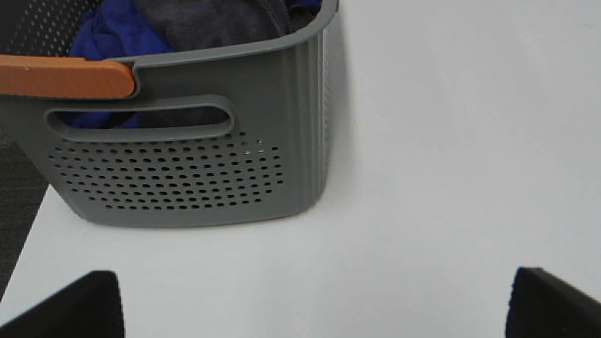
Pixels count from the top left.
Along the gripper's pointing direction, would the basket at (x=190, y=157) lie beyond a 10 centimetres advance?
Yes.

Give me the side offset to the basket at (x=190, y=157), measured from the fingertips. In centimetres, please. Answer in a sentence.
I need to move sideways to line up with the basket at (x=190, y=157), and the move is 8.9 centimetres to the left.

